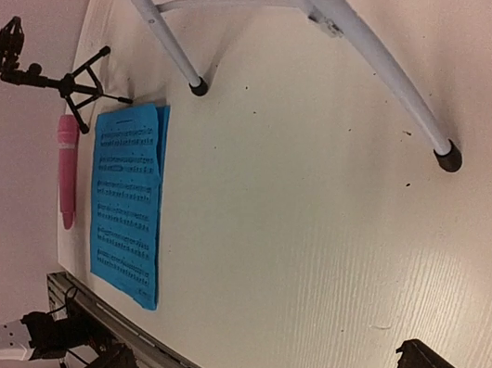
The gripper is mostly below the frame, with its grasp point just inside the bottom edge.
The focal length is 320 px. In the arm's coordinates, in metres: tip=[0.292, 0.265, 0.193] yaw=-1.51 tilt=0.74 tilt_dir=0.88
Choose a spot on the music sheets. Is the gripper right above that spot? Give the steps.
Music sheets: pixel (124, 202)
Going straight down, the gripper lands at: (393, 264)
Error right in the image ≈ -0.392 m
Error up in the image ≈ 0.063 m
Image right, in the arm's axes = (cos(yaw), sin(yaw)) = (cos(-1.51), sin(-1.51)) = (0.061, -0.998)
Image up, in the arm's axes = (-sin(yaw), cos(yaw)) = (0.998, 0.061)
Move = error right · image right + error up · image up = -0.392 · (0.061, -0.998) + 0.063 · (0.998, 0.061) = (0.039, 0.395) m
Target = tip + move = (0.292, 0.265) + (0.039, 0.395) = (0.331, 0.660) m
Distance to move = √(0.039² + 0.395²) = 0.397 m
Lined up (within 0.02 m)? 0.397 ≥ 0.02, so no
